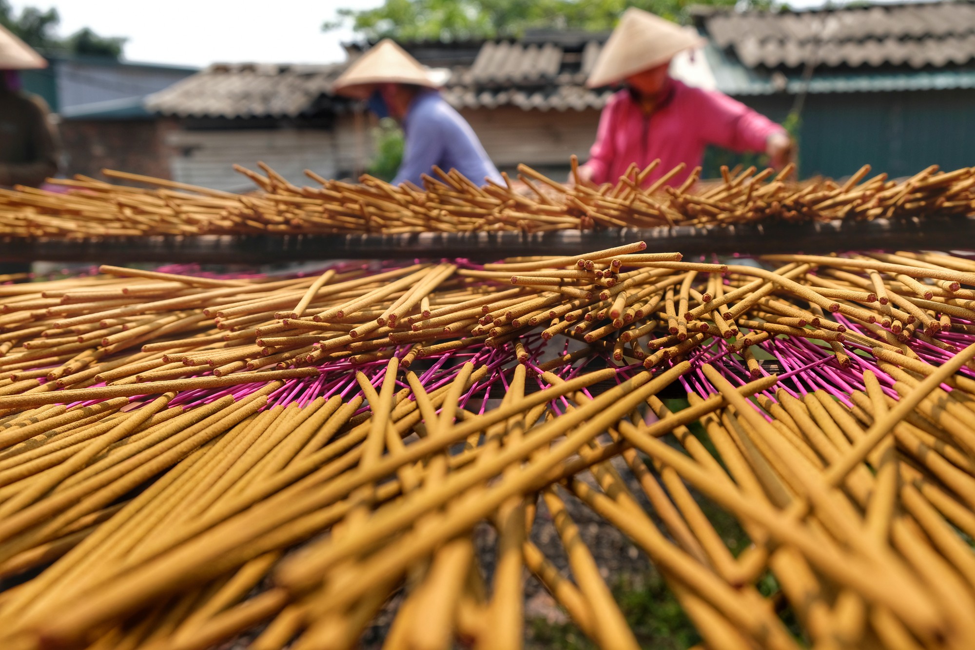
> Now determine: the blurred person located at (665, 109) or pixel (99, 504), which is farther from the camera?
blurred person located at (665, 109)
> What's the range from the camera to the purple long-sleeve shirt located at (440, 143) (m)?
2.34
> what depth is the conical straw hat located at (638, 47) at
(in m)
2.31
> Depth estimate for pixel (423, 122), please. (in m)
2.33
